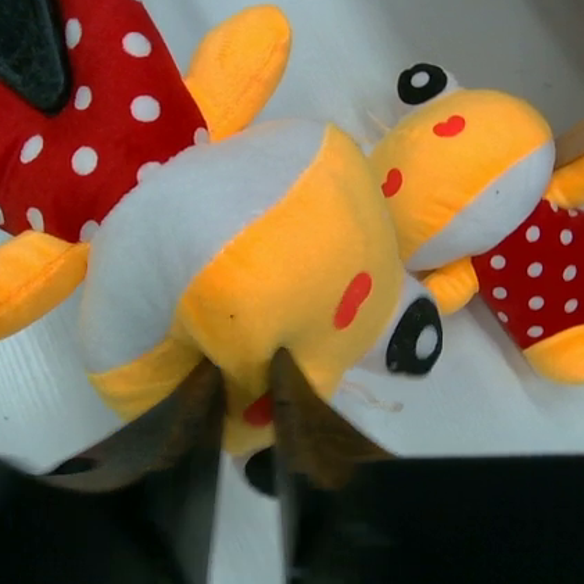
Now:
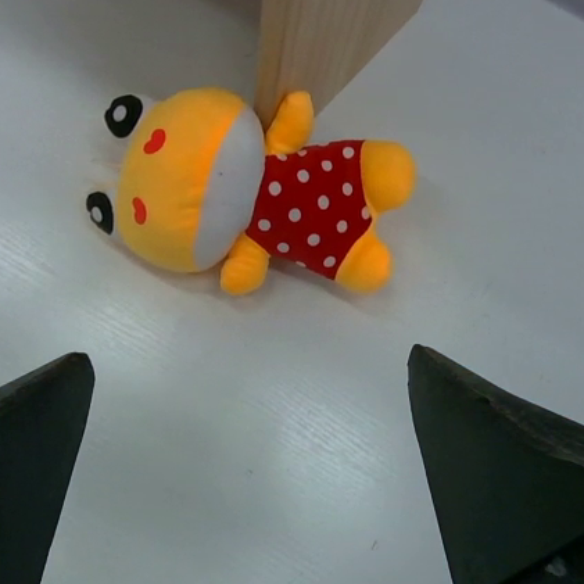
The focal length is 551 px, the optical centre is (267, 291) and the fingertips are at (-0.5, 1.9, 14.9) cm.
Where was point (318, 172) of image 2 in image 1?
[581, 241]
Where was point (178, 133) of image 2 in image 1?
[477, 131]
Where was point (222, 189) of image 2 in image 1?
[487, 207]
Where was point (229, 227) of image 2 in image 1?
[464, 246]
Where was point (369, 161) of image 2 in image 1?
out of view
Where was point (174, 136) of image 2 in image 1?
[472, 131]
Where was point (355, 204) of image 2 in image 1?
out of view
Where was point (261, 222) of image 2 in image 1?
[496, 258]
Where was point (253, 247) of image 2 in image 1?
[468, 276]
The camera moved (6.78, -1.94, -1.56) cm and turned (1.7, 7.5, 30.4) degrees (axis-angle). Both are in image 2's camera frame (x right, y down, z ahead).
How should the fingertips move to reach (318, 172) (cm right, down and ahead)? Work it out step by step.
Same point in image 1: (581, 241)
Lens distortion: small
Without the rotation = (581, 241) rotated by (-1.7, -7.5, -30.4) degrees = (435, 135)
Shift in x = 435 - 318 = 117 px
Pixels from centre = 435 - 267 = 168 px
Depth = (focal length * move right - pixels from centre * move ahead) / shift = (551 * 6.78 - 168 * (-1.56)) / 117 = (3735.78 - (-262.08)) / 117 = 3997.86 / 117 = 34.2 cm
Right of the camera = (x - centre x) * depth / focal length = (318 - 267) * 34.2 / 551 = 3.2 cm
Down from the camera = (y - centre y) * depth / focal length = (172 - 291) * 34.2 / 551 = -7.4 cm
Offset = (right, down, depth) - fingertips = (3.2, -7.4, 34.2) - (-0.5, 1.9, 14.9) = (3.7, -9.3, 19.3) cm
If I closed now, would that point be between the fingertips? no
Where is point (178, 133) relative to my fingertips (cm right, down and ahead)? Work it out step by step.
Same point in image 1: (477, 131)
Lens distortion: small
Without the rotation = (477, 131) rotated by (-1.7, -7.5, -30.4) degrees = (300, 90)
Shift in x = 300 - 178 = 122 px
Pixels from centre = 300 - 267 = 33 px
Depth = (focal length * move right - pixels from centre * move ahead) / shift = (551 * 6.78 - 33 * (-1.56)) / 122 = (3735.78 - (-51.48)) / 122 = 3787.26 / 122 = 31.0 cm
Right of the camera = (x - centre x) * depth / focal length = (178 - 267) * 31.0 / 551 = -5.0 cm
Down from the camera = (y - centre y) * depth / focal length = (133 - 291) * 31.0 / 551 = -8.9 cm
Offset = (right, down, depth) - fingertips = (-5.0, -8.9, 31.0) - (-0.5, 1.9, 14.9) = (-4.5, -10.8, 16.1) cm
If I closed now, would that point be between the fingertips? no
